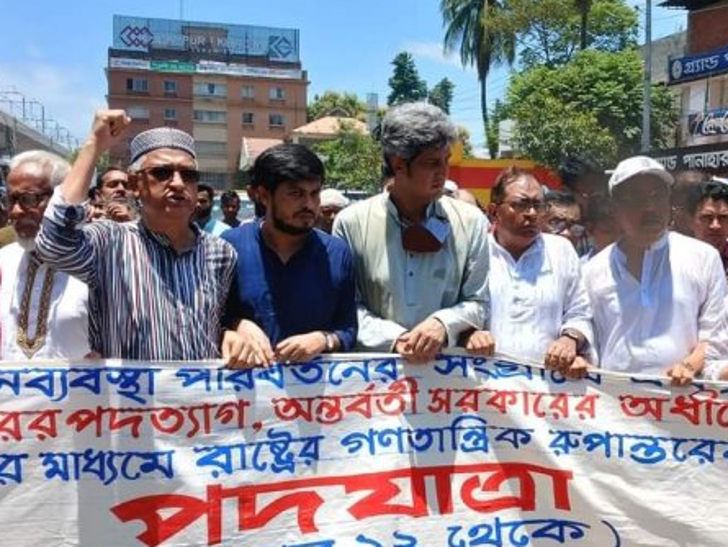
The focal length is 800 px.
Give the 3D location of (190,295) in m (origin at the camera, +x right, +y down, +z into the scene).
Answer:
(-0.54, 0.07, 2.55)

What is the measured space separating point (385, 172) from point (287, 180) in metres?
0.56

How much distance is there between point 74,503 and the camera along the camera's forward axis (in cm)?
242

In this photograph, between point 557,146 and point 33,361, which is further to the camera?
point 557,146

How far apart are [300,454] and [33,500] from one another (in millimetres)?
785

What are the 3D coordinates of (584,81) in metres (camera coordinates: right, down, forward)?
(9.16, -7.96, 32.58)

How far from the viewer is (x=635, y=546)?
2.52 meters

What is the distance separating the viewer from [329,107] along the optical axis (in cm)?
7932

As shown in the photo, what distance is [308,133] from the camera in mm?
72246

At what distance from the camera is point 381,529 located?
8.30 feet

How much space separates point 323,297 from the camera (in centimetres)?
263

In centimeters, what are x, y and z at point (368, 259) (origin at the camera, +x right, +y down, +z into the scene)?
(2, -5, 277)

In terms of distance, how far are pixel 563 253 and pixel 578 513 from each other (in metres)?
0.97

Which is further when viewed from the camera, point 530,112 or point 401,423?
point 530,112

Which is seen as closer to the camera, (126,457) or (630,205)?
(126,457)

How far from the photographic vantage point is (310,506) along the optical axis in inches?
99.0

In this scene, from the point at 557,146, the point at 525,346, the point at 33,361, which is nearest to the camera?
the point at 33,361

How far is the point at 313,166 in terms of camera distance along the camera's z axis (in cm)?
256

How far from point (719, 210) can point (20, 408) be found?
11.6 ft

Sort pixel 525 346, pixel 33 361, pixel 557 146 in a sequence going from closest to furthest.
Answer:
1. pixel 33 361
2. pixel 525 346
3. pixel 557 146

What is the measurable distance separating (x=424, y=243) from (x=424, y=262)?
0.07 meters

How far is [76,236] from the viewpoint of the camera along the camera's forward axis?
7.76ft

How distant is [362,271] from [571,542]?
3.78 feet
